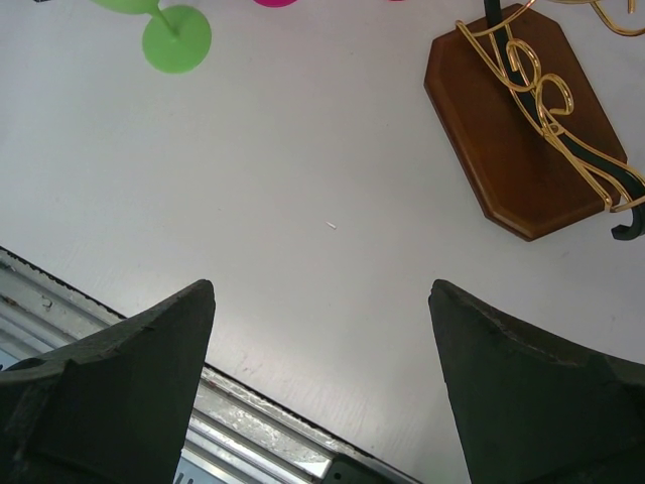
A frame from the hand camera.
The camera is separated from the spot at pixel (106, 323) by 40.0 cm.
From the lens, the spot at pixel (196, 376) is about 12.8 cm away.
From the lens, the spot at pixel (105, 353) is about 8.0 cm away.
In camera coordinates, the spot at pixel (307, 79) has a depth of 40.2 cm.
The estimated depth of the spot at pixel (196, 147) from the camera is 40.6 cm.
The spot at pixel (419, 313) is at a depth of 37.6 cm.
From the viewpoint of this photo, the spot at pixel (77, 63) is 42.3 cm away.
